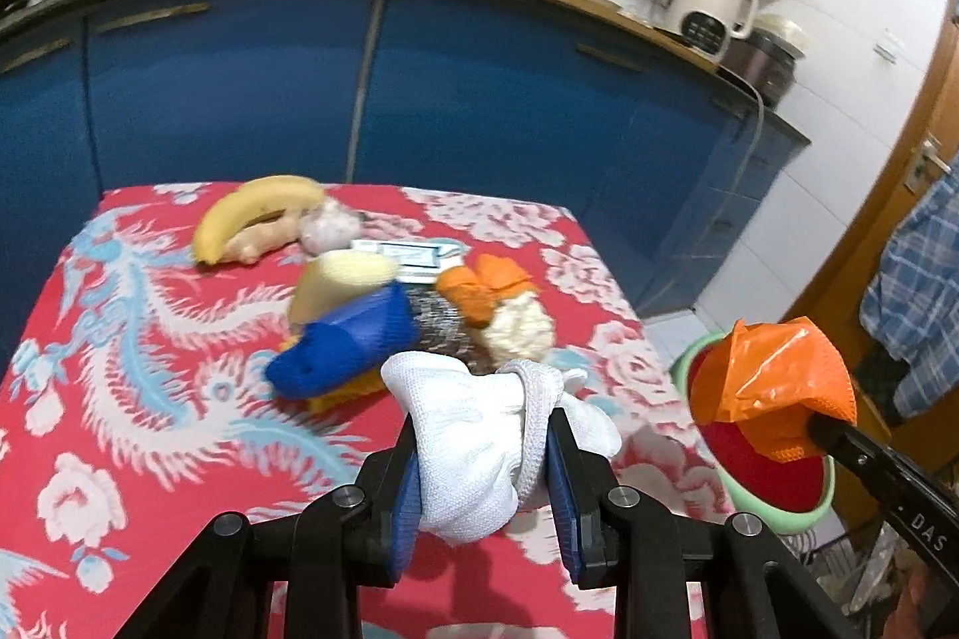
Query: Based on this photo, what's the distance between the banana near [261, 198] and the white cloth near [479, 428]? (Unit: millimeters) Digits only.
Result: 322
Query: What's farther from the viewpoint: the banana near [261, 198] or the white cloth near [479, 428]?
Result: banana
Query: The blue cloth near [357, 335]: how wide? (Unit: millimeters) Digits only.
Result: 34
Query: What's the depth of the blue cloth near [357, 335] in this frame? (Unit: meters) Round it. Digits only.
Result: 0.19
